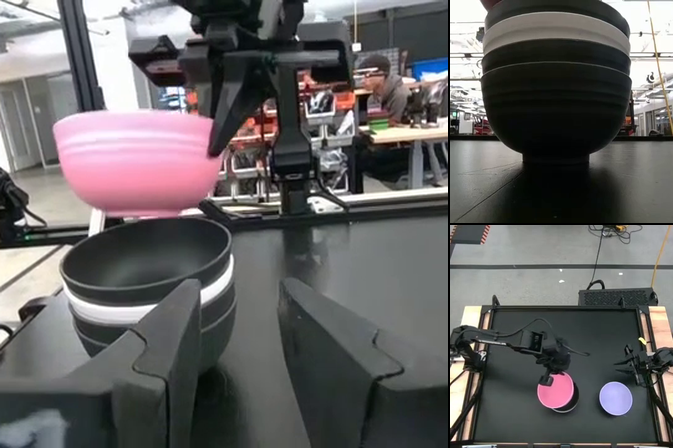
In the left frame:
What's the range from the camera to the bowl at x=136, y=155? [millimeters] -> 291mm
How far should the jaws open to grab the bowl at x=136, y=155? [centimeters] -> 8.3cm
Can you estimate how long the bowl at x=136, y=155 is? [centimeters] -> 12.5cm
